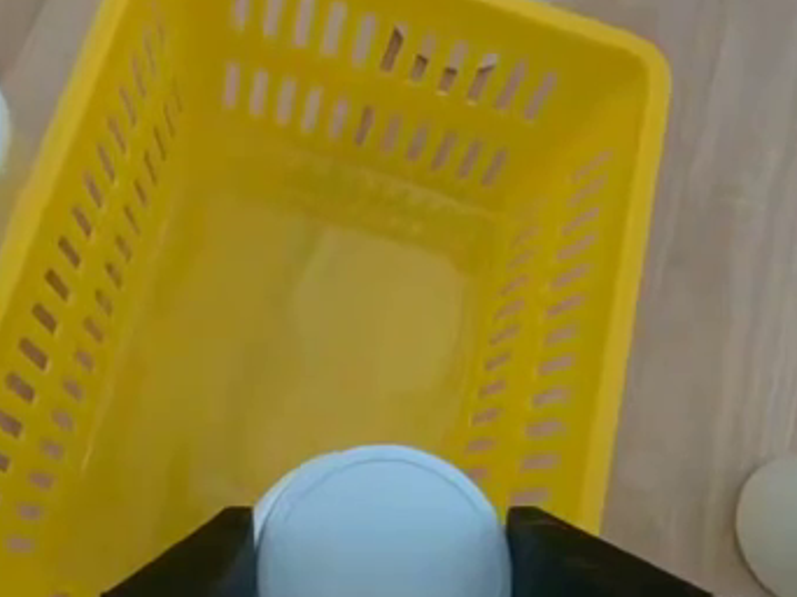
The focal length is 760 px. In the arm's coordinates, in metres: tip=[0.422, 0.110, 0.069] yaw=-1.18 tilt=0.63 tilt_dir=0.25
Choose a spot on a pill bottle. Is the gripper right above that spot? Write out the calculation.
Pill bottle: at (381, 572)
Where the gripper would land: (376, 534)
Error right in the picture ≈ 0.000 m
Error up in the picture ≈ -0.006 m
Picture right, in the arm's axes = (cos(yaw), sin(yaw)) = (cos(-1.18), sin(-1.18)) = (0.381, -0.925)
Picture up, in the arm's axes = (-sin(yaw), cos(yaw)) = (0.925, 0.381)
Move = error right × picture right + error up × picture up = 0.000 × (0.381, -0.925) + (-0.006) × (0.925, 0.381) = (-0.006, -0.002) m
Goal = tip + move = (0.422, 0.110) + (-0.006, -0.002) = (0.416, 0.108) m
Distance to move = √((-0.006)² + (-0.002)²) = 0.006 m
Lined up (within 0.02 m)? 0.006 < 0.02, so yes
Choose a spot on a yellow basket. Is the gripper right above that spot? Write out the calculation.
Yellow basket: at (92, 381)
Where the gripper would land: (376, 534)
Error right in the picture ≈ -0.054 m
Error up in the picture ≈ 0.040 m
Picture right, in the arm's axes = (cos(yaw), sin(yaw)) = (cos(-1.18), sin(-1.18)) = (0.381, -0.925)
Picture up, in the arm's axes = (-sin(yaw), cos(yaw)) = (0.925, 0.381)
Move = error right × picture right + error up × picture up = -0.054 × (0.381, -0.925) + 0.040 × (0.925, 0.381) = (0.016, 0.065) m
Goal = tip + move = (0.422, 0.110) + (0.016, 0.065) = (0.438, 0.175) m
Distance to move = √(0.016² + 0.065²) = 0.067 m
Lined up (within 0.02 m)? 0.067 ≥ 0.02, so no
